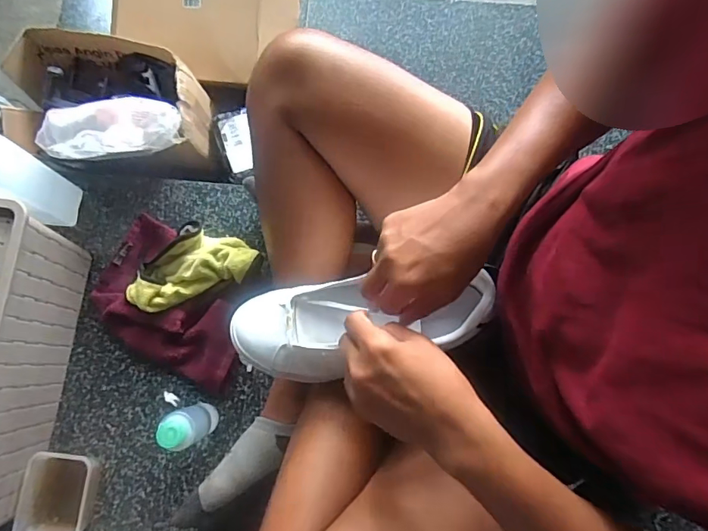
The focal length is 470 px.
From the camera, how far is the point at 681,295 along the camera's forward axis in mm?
281

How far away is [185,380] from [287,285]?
228 mm

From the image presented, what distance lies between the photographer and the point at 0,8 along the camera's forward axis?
1.040m

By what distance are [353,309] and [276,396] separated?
19.0 centimetres

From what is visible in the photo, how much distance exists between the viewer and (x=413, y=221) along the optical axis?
42.1cm

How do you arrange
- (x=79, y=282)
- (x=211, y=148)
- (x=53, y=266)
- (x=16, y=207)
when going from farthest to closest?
(x=211, y=148), (x=79, y=282), (x=53, y=266), (x=16, y=207)

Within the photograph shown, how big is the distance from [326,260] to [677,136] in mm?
374

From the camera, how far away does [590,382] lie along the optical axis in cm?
35.4

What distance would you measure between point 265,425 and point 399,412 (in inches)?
11.18

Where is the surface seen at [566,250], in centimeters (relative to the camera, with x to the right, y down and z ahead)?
(17.2, -1.2, 38.9)

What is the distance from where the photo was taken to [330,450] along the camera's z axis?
47.1 centimetres

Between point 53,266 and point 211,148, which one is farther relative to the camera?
point 211,148

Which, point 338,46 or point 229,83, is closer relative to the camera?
point 338,46

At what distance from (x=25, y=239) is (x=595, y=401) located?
23.67 inches

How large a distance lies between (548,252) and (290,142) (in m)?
0.300

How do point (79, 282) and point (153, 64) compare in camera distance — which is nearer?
point (79, 282)

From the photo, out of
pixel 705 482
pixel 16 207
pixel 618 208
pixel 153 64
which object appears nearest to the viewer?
pixel 705 482

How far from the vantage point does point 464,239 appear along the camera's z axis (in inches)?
15.66

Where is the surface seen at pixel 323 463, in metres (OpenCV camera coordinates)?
(-0.030, 0.193, 0.462)

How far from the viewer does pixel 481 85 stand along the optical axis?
36.82 inches

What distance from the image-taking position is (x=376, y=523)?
1.388ft

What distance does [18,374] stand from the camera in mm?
543

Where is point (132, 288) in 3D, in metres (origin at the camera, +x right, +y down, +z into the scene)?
(-0.305, 0.031, 0.639)
